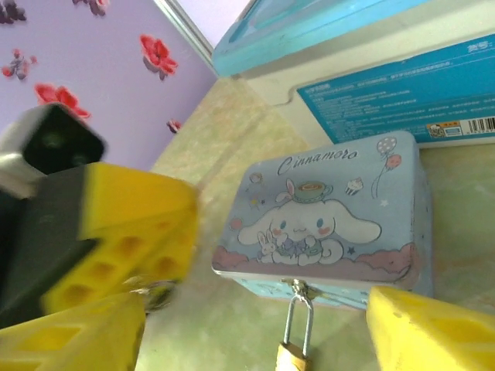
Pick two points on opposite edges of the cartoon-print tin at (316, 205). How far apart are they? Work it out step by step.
True span ~ 14.1 cm
Edges: (306, 152), (335, 305)
Span in pixels = sqrt((335 - 306)**2 + (305 - 152)**2) = 156 px
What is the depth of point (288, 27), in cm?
22.7
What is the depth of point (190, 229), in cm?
11.5
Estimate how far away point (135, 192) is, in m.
0.107
